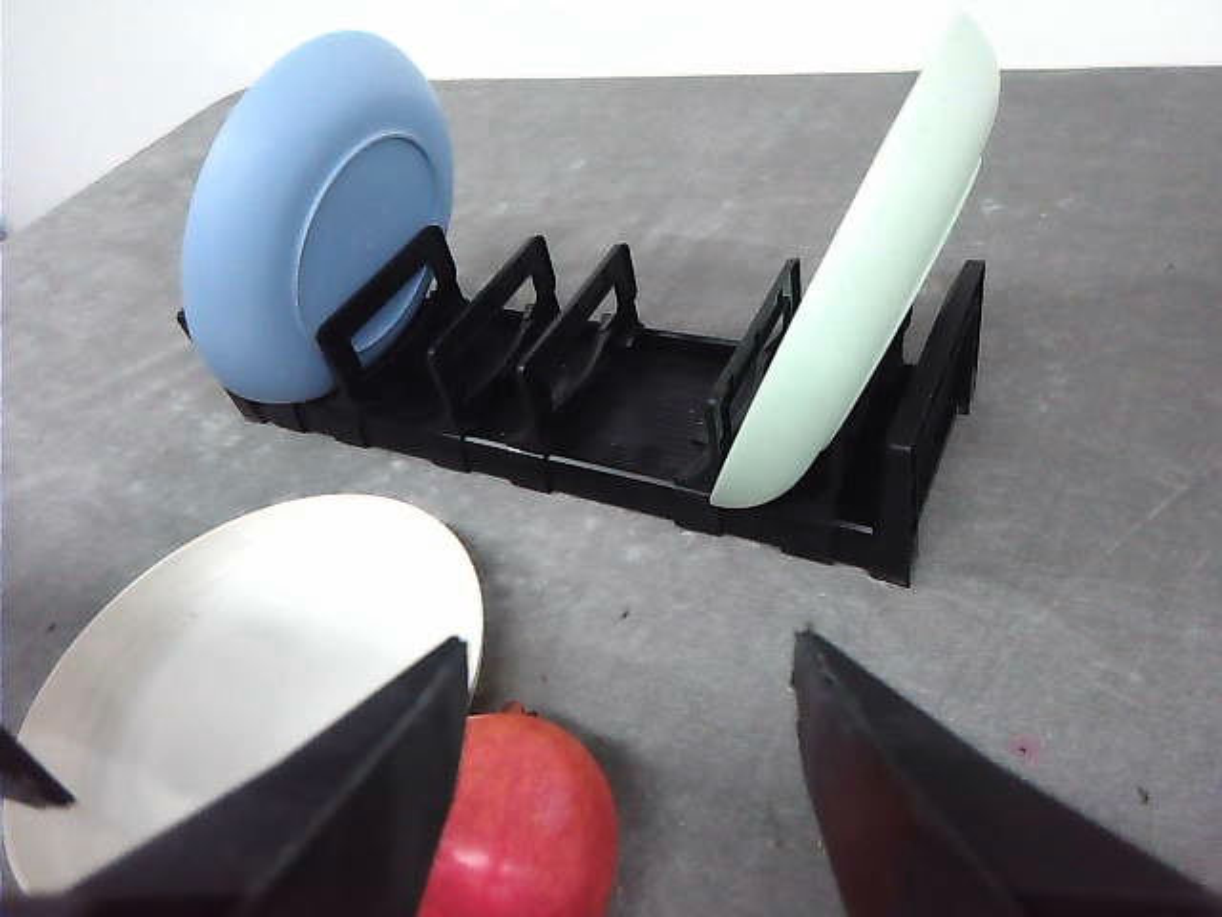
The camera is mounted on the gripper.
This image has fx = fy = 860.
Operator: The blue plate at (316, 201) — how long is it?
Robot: Roughly 175 mm
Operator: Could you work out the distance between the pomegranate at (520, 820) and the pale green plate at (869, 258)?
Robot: Roughly 187 mm
